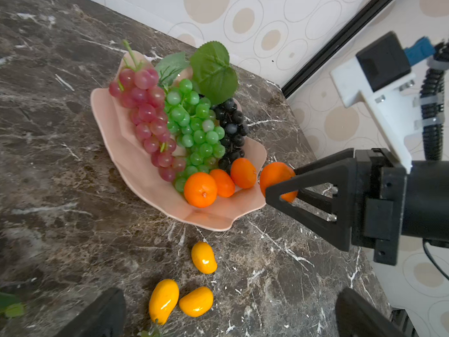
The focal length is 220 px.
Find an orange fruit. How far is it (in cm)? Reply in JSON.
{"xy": [201, 187], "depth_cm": 26.9}
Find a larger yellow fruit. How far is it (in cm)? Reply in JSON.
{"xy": [164, 297], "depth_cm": 21.8}
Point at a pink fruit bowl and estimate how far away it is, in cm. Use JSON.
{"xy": [214, 218], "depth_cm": 26.1}
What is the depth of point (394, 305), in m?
0.614
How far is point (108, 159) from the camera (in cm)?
26.6
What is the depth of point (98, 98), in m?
0.219
